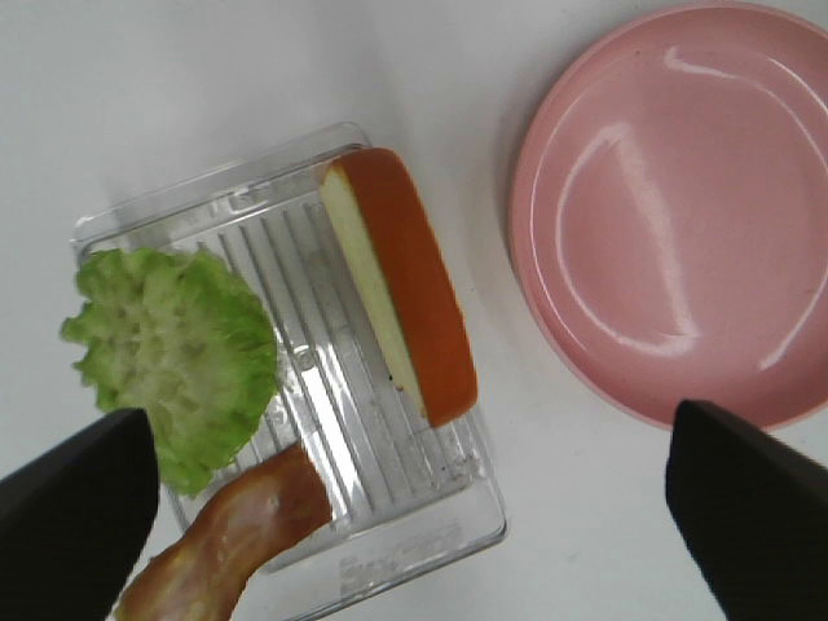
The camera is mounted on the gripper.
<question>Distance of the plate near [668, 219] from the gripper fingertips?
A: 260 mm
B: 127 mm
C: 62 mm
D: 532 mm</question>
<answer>A</answer>
